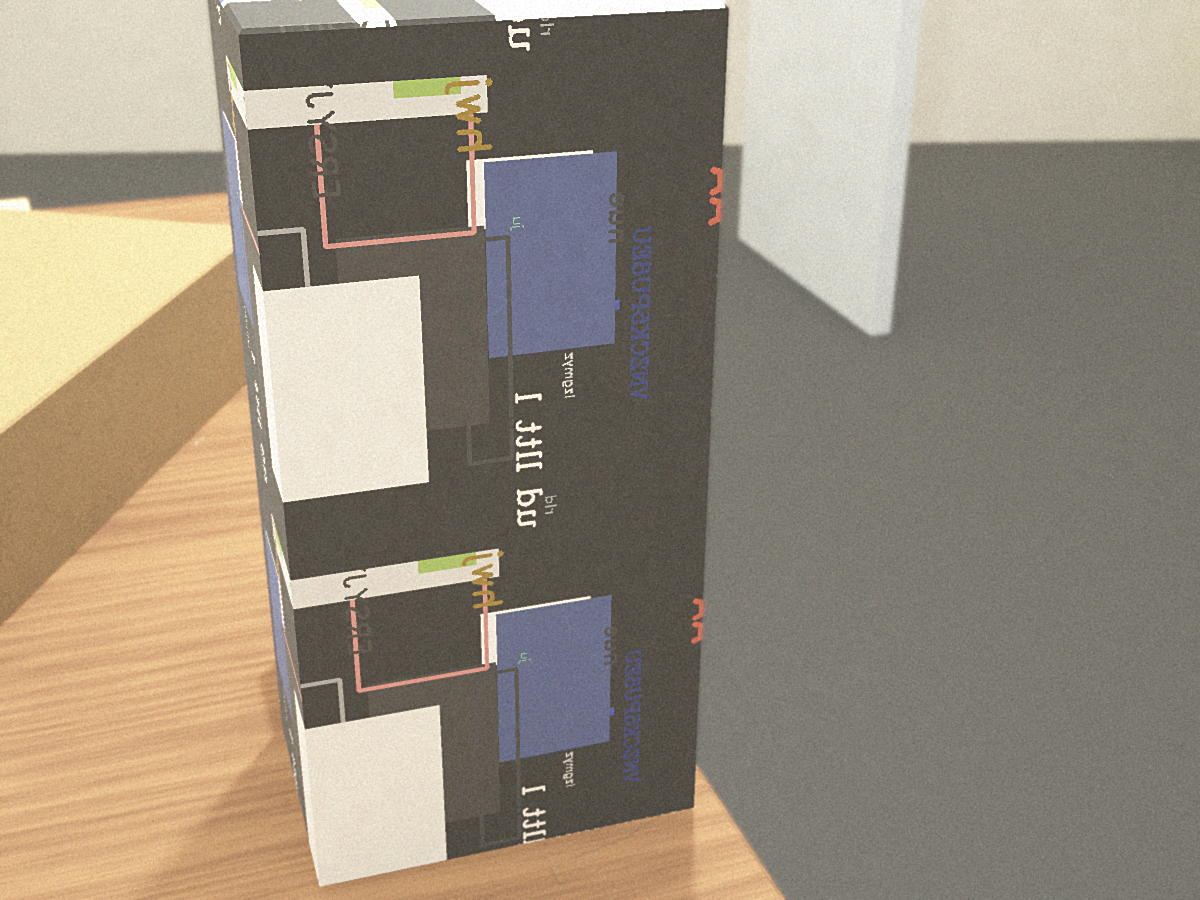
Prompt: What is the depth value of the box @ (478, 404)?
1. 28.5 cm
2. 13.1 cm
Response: 1

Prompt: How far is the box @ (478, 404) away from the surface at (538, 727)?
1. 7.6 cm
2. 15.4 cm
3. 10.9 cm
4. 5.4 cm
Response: 1

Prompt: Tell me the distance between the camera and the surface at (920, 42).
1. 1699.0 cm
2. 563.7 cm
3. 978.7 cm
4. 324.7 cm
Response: 4

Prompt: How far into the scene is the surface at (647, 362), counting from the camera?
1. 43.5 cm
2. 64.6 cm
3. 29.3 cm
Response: 3

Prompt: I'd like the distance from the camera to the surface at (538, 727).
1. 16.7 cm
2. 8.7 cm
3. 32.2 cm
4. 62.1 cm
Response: 3

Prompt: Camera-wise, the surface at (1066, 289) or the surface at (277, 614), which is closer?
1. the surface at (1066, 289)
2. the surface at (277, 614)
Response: 2

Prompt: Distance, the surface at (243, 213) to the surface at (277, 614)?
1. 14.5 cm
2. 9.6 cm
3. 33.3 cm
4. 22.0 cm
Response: 2

